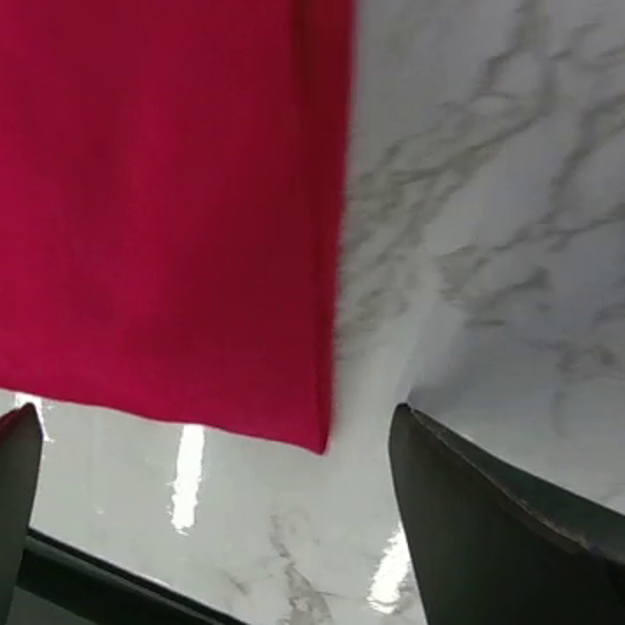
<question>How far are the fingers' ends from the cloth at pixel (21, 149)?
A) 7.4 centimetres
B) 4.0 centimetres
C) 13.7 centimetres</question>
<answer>A</answer>
